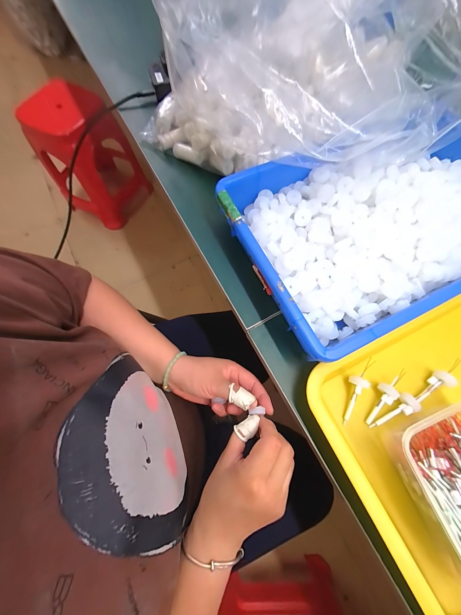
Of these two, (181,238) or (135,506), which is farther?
(181,238)

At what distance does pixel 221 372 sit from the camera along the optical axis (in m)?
0.315

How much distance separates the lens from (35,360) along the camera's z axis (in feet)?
0.639

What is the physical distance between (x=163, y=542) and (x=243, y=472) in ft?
0.315

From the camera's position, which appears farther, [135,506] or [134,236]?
[134,236]

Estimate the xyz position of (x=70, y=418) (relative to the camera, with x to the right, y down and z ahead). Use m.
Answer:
(-0.141, 0.098, 0.205)

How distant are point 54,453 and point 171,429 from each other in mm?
135

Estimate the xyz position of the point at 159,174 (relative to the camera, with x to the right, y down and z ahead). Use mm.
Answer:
(-115, -216, 378)

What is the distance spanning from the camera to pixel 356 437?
10.06 inches

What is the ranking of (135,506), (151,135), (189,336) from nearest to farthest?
(135,506), (151,135), (189,336)

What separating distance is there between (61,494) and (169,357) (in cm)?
17.0

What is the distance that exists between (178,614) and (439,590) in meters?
0.243

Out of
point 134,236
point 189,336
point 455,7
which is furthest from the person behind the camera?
point 134,236

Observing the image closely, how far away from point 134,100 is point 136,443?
0.541m

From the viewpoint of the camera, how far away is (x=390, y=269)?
26.7cm

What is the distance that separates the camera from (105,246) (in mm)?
1111

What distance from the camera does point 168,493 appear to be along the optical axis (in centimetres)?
24.7

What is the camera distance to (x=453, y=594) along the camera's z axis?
0.695ft

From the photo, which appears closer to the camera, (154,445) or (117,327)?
(154,445)

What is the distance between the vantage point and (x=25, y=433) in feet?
0.607

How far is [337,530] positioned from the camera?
79.7 cm

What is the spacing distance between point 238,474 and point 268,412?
8.2 cm

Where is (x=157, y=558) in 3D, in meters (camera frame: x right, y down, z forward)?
(-0.065, 0.225, 0.209)
